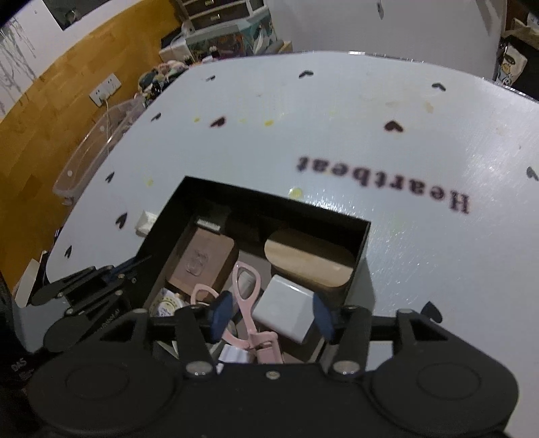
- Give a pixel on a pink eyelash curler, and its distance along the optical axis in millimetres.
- 248,296, 225 mm
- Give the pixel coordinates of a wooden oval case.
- 308,261
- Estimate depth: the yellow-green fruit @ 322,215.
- yellow-green fruit not found
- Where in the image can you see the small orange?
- no small orange visible
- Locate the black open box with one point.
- 280,202
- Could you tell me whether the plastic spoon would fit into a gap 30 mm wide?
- not in this picture
